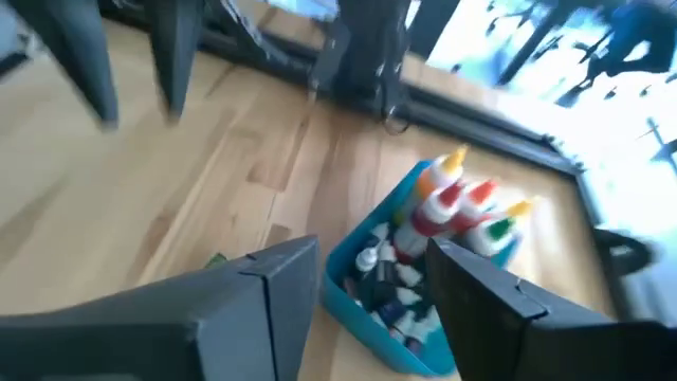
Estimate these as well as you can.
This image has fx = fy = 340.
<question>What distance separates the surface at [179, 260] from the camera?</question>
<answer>roughly 0.305 m</answer>
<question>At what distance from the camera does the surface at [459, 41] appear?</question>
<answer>roughly 2.544 m</answer>
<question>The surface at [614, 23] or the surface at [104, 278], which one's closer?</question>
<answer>the surface at [104, 278]</answer>
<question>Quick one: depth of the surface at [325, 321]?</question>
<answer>roughly 0.313 m</answer>
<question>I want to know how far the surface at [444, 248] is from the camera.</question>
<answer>roughly 0.093 m</answer>
